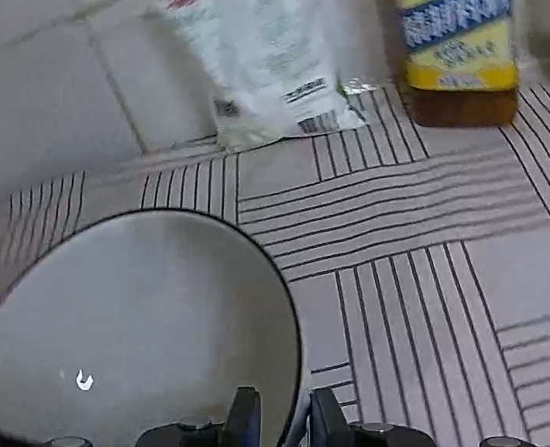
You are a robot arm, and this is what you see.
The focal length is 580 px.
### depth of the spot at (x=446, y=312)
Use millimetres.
The spot at (x=446, y=312) sits about 275 mm away.

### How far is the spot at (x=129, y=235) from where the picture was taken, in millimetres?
It's 178 mm away.

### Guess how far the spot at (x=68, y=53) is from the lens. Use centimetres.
Around 40.3 cm.

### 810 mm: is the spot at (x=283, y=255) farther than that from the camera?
no

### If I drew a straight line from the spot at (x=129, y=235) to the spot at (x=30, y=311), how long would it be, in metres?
~0.043 m

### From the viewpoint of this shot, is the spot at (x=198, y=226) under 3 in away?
no

